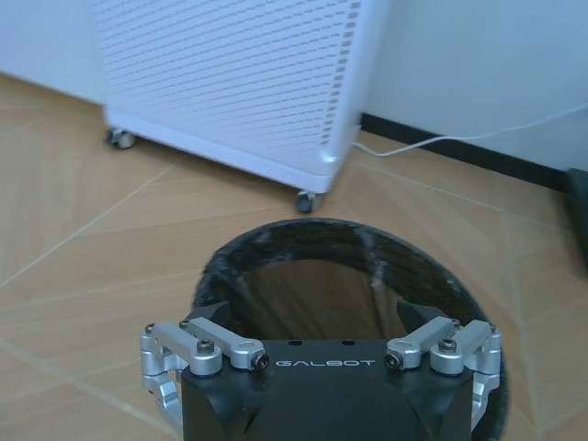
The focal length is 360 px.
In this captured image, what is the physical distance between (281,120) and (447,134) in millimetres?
664

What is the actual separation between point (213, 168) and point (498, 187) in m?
0.819

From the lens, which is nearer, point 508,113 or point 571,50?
point 571,50

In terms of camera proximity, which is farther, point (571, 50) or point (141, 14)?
point (571, 50)

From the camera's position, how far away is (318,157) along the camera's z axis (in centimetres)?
72.5

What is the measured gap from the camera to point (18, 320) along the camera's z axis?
518 millimetres

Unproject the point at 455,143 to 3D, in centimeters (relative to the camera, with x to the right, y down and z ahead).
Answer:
(50.2, -25.5, 112.7)

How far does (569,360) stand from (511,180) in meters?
0.657

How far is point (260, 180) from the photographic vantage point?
891 millimetres

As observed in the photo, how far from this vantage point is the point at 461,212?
927mm

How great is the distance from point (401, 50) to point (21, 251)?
3.444 feet

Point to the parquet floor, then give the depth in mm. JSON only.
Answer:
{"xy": [111, 240], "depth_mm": 667}

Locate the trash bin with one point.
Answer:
[276,257]

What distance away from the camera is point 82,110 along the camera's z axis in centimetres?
102.8

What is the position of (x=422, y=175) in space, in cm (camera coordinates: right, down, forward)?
(36.9, -14.3, 104.7)

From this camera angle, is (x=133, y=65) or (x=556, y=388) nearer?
(x=556, y=388)

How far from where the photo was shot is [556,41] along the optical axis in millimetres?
914

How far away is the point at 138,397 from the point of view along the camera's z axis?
18.15 inches

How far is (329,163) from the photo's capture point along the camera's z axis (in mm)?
730
